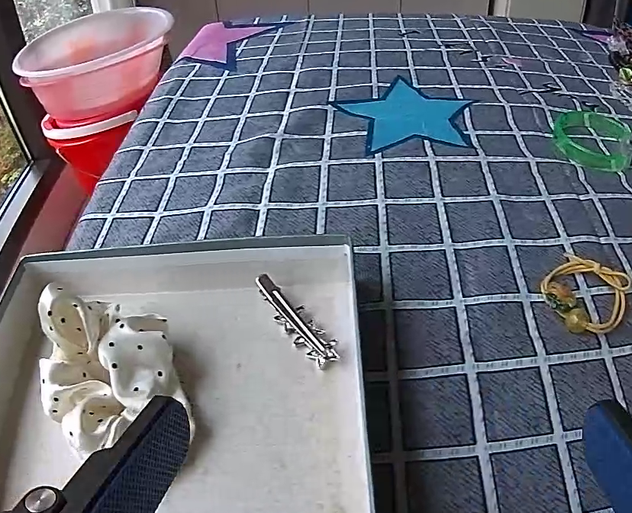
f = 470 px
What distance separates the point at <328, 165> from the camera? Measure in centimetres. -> Approx. 33.9 cm.
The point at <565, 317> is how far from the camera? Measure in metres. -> Approx. 0.230 m.
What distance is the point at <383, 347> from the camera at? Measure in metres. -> Approx. 0.236 m.
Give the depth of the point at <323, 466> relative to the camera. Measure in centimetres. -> Approx. 19.3 cm.
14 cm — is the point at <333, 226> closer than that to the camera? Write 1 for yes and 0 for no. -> 0
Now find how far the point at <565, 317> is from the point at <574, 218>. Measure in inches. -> Approx. 3.5 in.
